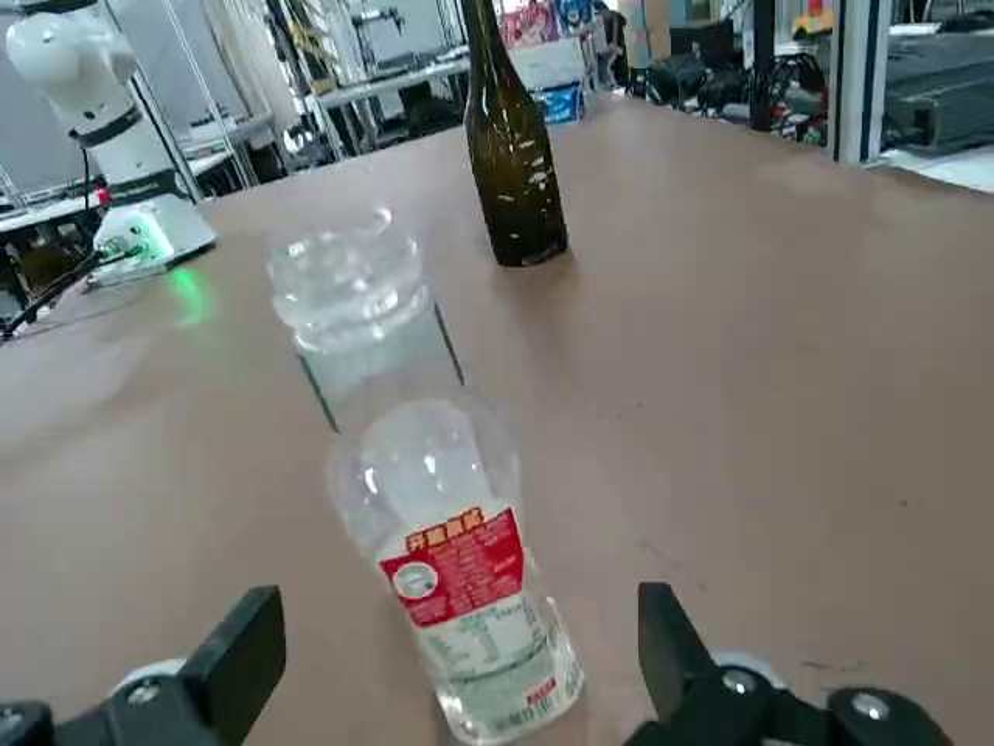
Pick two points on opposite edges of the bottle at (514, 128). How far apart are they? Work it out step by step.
True size ~ 7.9 cm
Opposite edges: (467, 138), (544, 123)
Size in the image = sqrt((544 - 467)**2 + (138 - 123)**2) = 78 px
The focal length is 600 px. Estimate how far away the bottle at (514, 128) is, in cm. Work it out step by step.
Distance from the camera = focal length * true size / size in the image = 600 * 7.9 / 78 = 60.8 cm
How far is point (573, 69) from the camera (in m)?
1.356
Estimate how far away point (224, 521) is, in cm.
39.3
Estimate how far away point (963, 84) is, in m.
0.676
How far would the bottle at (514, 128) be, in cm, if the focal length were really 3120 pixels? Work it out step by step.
Distance from the camera = focal length * true size / size in the image = 3120 * 7.9 / 78 = 316.0 cm
